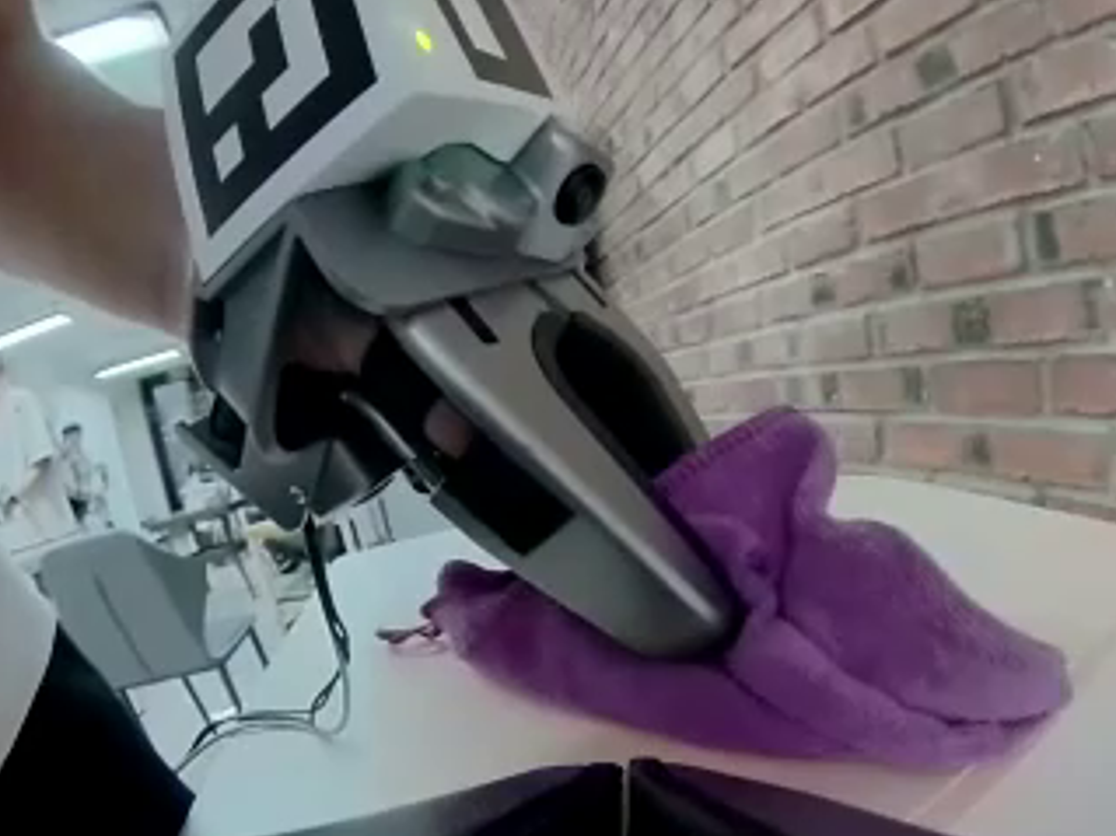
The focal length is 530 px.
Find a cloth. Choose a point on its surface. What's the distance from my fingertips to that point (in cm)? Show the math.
Where the fingertips would meet: pixel (580, 747), depth ~ 10.7 cm
Cloth: pixel (858, 655), depth ~ 12.5 cm
Forward = object depth - fingertip depth = 12.5 - 10.7 = 1.8 cm
Right of the fingertips ~ 6.9 cm
Down from the fingertips ~ -1.3 cm
Distance = sqrt(forward**2 + right**2 + down**2) = sqrt(1.8**2 + 6.9**2 + (-1.3)**2) = 7.2 cm
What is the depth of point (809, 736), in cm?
12.8
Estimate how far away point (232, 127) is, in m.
0.095
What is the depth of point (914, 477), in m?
0.523
